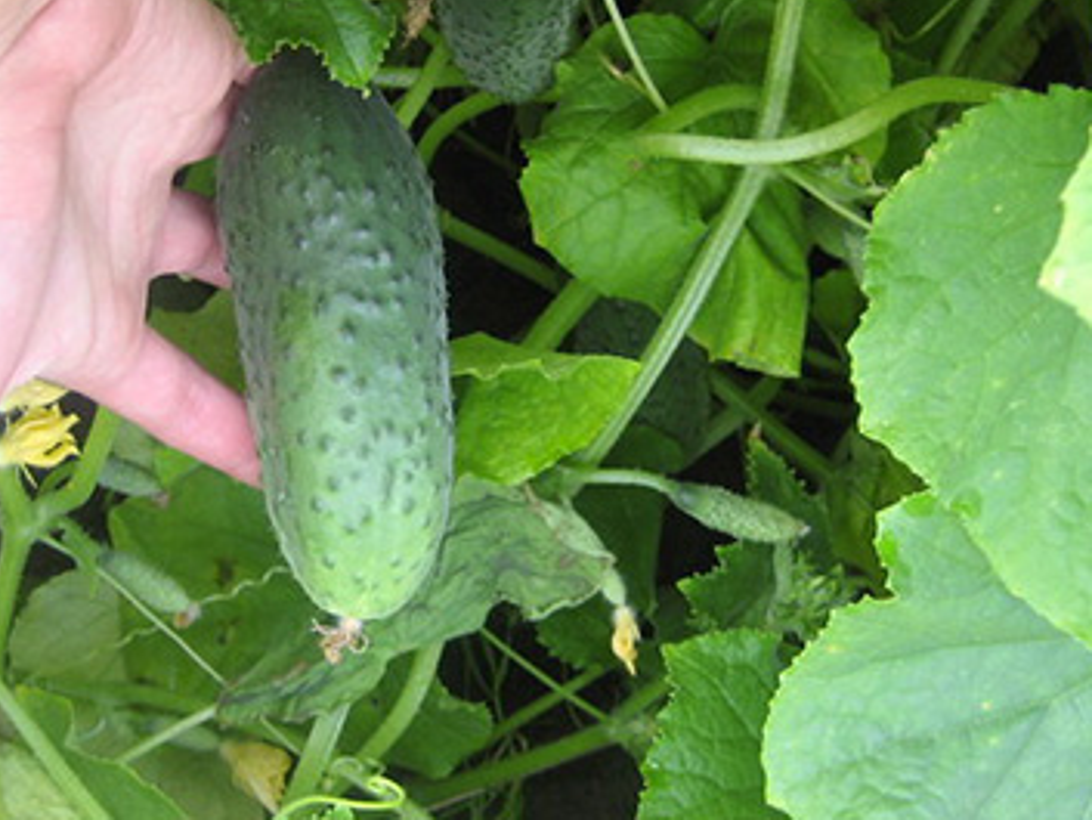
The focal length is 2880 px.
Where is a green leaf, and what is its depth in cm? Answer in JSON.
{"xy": [450, 598], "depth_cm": 59.8}
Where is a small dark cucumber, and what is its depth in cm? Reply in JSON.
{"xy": [341, 335], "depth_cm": 53.9}
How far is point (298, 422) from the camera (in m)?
0.540
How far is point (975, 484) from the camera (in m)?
0.517
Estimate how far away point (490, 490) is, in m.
0.589
